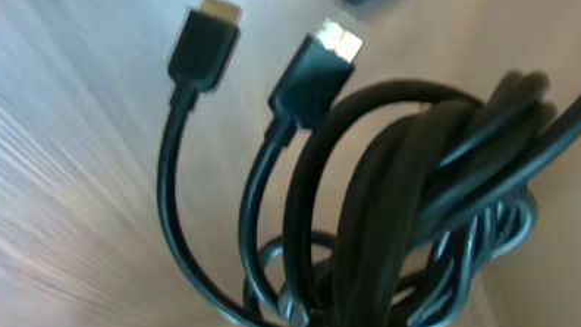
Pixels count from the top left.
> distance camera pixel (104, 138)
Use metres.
It's roughly 0.331 m from the lens.
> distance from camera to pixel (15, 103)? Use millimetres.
It's about 287 mm away.
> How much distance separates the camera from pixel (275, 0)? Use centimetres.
Approximately 24.9 cm.
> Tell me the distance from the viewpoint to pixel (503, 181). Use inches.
3.7 in or so.
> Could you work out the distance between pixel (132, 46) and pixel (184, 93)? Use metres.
Best guess: 0.137 m.
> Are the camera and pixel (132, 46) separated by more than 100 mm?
yes
